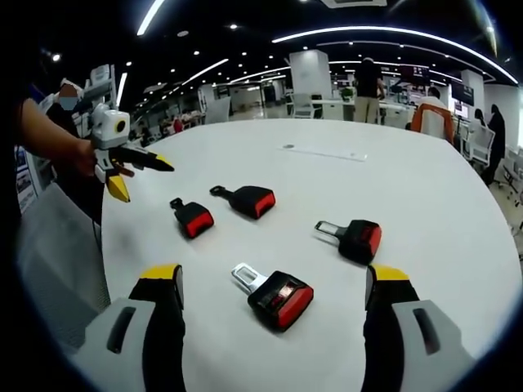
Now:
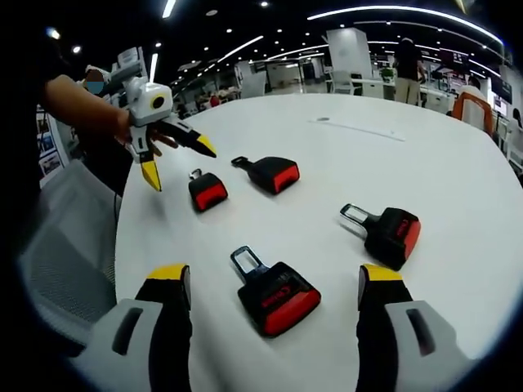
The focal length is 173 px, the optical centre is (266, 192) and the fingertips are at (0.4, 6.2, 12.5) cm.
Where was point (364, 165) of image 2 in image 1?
[330, 187]
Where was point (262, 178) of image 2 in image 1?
[244, 205]
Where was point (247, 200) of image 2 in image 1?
[232, 225]
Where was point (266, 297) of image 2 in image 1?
[272, 297]
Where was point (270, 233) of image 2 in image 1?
[259, 252]
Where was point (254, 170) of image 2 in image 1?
[235, 198]
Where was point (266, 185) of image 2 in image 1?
[248, 211]
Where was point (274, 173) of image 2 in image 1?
[255, 200]
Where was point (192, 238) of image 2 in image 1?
[187, 262]
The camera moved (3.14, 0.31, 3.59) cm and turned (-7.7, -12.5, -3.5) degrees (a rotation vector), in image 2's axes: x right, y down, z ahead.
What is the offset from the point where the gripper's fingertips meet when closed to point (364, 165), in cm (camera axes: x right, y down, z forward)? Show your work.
In image 1: (330, 187)
Lens distortion: too large to triangulate
Depth by eye ≈ 26.0 cm
Right of the camera ≈ 16.9 cm
Down from the camera ≈ -4.7 cm
Offset = (right, down, depth) - fingertips = (16.9, -4.7, 26.0) - (0.4, 6.2, 12.5) = (16.5, -10.9, 13.5) cm
Between the fingers? no
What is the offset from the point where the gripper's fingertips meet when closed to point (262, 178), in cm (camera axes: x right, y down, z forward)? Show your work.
In image 1: (244, 205)
Lens distortion: small
Without the rotation = (244, 205) rotated by (7.7, 12.5, 3.5) degrees = (282, 181)
Parallax in x = 282 - 262 = 20 px
Pixels from centre = 282 - 266 = 16 px
Depth = (focal length · move right - pixels from centre · move ahead) / parallax = (173 · 3.14 - 16 · 3.59) / 20 = (543.22 - 57.44) / 20 = 485.78 / 20 = 24.3 cm
Right of the camera = (x - centre x) · depth / focal length = (262 - 266) · 24.3 / 173 = -0.6 cm
Down from the camera = (y - centre y) · depth / focal length = (178 - 192) · 24.3 / 173 = -2.0 cm
Offset = (right, down, depth) - fingertips = (-0.6, -2.0, 24.3) - (0.4, 6.2, 12.5) = (-1.0, -8.2, 11.8) cm
Between the fingers? no
